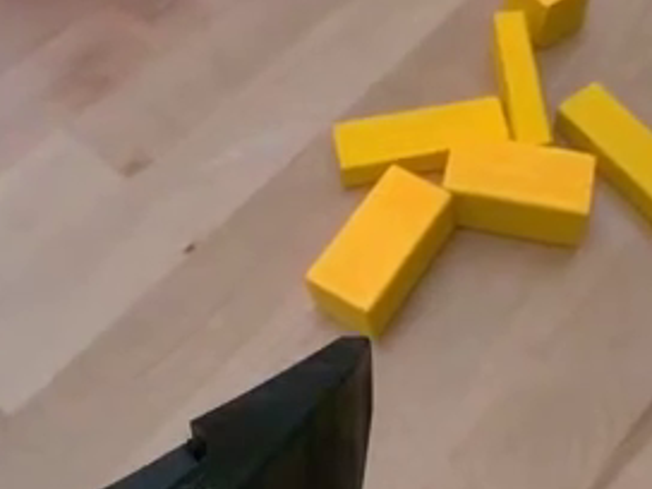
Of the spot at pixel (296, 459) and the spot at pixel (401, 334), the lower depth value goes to the spot at pixel (296, 459).
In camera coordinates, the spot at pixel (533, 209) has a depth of 30 centimeters.
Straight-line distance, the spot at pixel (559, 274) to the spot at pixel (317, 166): 12 centimeters.
